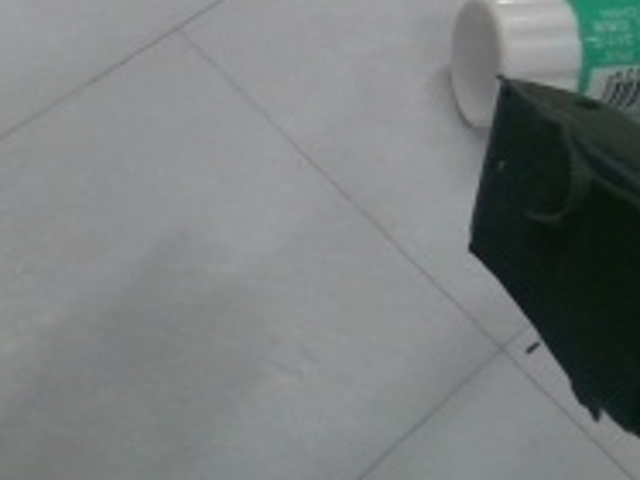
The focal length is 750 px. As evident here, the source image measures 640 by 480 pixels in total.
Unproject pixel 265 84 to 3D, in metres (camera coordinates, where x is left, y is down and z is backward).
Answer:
(0.012, -0.033, -0.159)

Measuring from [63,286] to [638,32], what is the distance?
114 mm

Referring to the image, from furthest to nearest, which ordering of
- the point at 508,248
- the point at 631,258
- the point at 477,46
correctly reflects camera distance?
1. the point at 477,46
2. the point at 508,248
3. the point at 631,258

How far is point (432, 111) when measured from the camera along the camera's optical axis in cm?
16.2

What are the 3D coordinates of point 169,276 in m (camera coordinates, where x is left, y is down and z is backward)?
(0.028, 0.007, -0.138)

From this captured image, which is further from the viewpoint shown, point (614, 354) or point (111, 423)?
point (111, 423)

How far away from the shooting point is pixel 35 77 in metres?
0.15

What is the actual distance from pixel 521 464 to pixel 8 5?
140mm

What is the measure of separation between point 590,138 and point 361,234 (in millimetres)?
62

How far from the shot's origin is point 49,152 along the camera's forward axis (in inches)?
5.70

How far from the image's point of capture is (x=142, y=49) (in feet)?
0.52

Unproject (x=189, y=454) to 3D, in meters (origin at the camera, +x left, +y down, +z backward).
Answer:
(0.022, 0.036, -0.125)

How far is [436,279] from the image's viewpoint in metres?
0.15

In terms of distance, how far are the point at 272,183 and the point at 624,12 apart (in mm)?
70

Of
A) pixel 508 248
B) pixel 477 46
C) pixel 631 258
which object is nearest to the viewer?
pixel 631 258

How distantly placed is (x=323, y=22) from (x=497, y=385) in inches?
3.34

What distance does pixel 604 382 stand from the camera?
9.0 cm

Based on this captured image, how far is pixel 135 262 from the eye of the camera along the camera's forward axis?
0.453 ft

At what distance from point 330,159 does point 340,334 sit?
0.04 metres

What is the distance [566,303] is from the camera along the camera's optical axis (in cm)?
9.6

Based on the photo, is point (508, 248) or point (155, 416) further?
point (155, 416)

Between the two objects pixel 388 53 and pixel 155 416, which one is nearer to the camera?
pixel 155 416

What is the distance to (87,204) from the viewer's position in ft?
0.46
